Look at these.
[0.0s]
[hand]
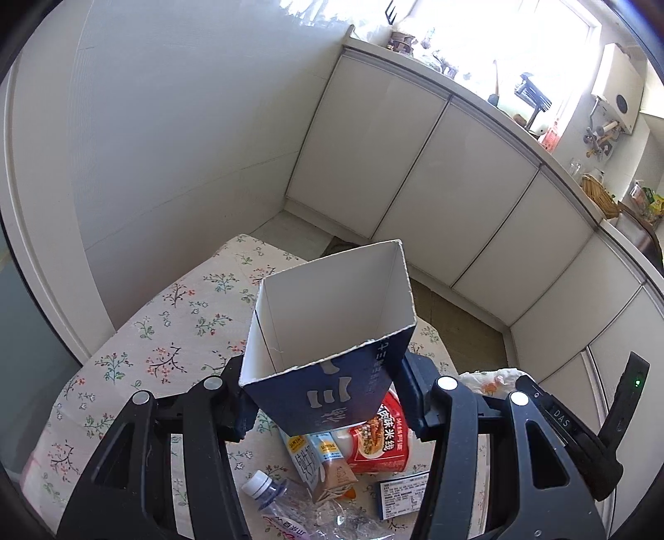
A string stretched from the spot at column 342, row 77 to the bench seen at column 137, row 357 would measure 37 in.
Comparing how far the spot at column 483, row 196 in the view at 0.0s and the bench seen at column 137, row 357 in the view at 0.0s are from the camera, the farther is the spot at column 483, row 196 in the view at 0.0s.
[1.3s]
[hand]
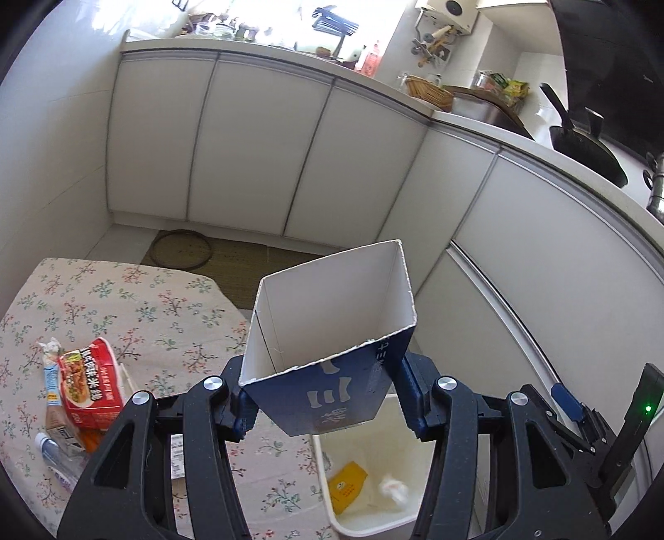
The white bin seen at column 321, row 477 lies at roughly 10 in from the camera.
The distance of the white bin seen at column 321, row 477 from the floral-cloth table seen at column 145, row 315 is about 14 in.
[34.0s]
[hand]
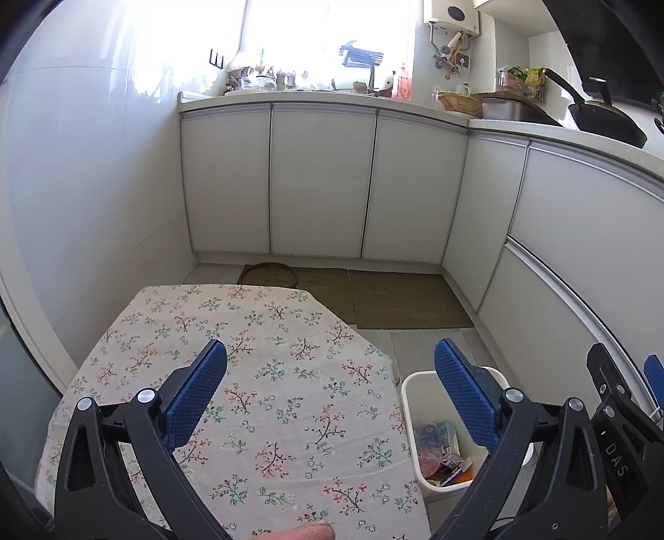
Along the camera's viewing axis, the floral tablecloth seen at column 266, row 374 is 15 in out.
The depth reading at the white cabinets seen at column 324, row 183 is 38 in.
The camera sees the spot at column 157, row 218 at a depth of 31 in.
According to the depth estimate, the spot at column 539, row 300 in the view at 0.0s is 34 in from the camera.
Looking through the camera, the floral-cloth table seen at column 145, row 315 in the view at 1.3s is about 13 in away.
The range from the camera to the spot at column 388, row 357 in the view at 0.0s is 3 in.
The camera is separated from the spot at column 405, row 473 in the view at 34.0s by 10 in.
